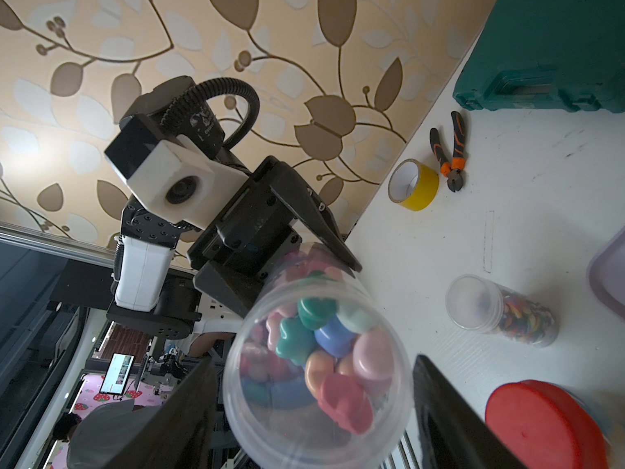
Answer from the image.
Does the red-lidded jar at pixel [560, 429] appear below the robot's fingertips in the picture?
Yes.
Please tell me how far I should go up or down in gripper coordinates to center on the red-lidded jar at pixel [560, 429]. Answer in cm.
Move the gripper 12.3 cm down.
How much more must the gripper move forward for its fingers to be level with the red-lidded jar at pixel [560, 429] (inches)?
Roughly 2.0 in.
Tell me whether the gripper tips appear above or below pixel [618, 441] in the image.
The gripper tips appear above pixel [618, 441] in the image.
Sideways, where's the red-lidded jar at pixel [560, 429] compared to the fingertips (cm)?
From here, 17.8 cm right.
